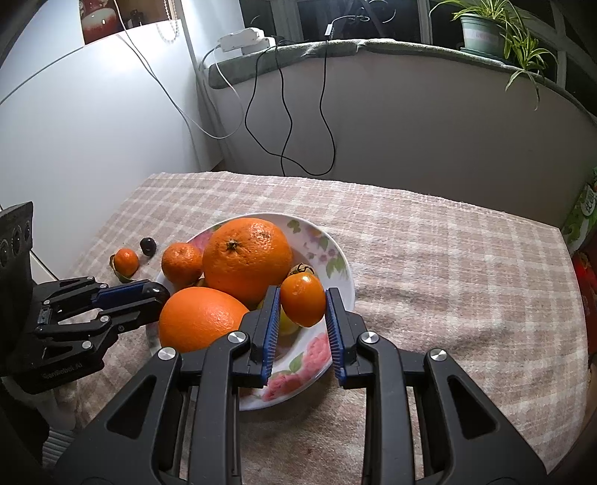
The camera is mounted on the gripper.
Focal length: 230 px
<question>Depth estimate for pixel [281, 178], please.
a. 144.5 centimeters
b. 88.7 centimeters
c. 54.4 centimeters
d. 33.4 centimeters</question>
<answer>d.</answer>
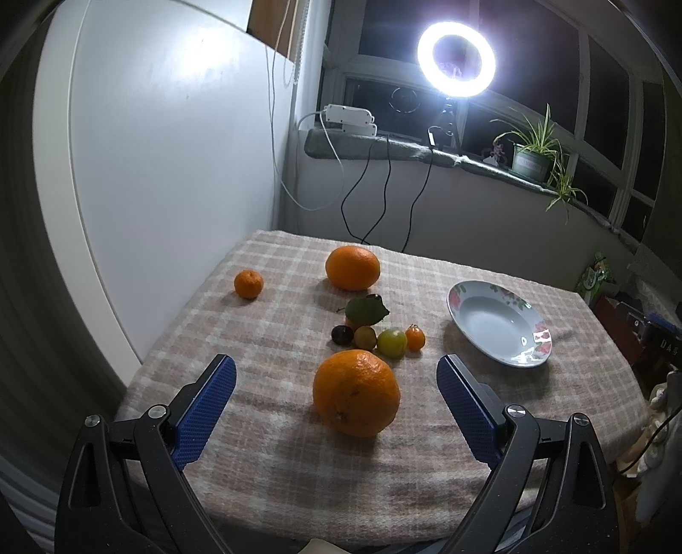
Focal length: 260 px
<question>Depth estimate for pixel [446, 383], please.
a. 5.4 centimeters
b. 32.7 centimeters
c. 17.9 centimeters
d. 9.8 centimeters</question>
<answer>d.</answer>
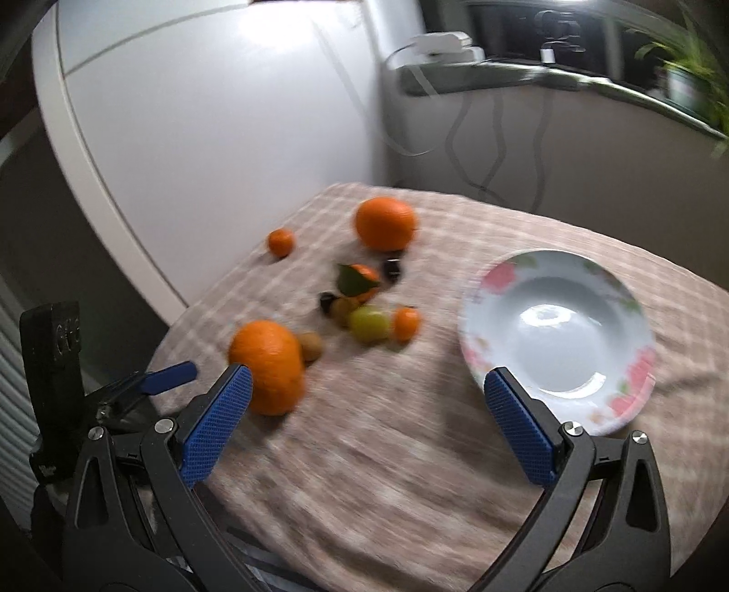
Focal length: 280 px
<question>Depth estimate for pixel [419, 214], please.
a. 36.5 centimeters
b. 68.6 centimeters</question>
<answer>a.</answer>
